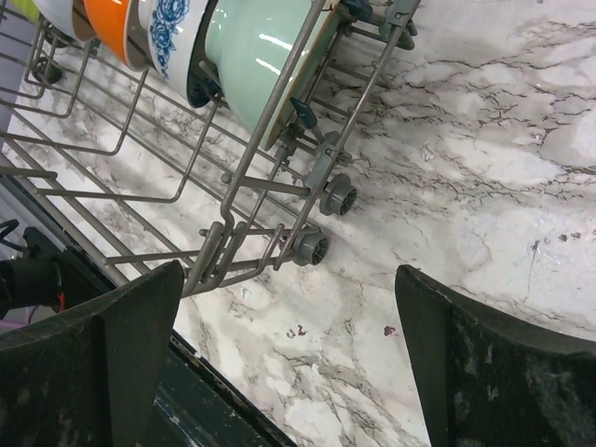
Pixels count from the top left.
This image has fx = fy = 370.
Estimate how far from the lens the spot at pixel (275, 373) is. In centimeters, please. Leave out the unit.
33.9
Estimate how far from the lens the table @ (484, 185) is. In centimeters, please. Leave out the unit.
26.1
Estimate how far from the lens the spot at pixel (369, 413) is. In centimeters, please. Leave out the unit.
29.7
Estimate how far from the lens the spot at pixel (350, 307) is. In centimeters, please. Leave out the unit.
30.7
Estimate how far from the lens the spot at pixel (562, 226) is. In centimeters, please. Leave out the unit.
23.9
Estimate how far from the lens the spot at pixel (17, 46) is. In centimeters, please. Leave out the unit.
56.5
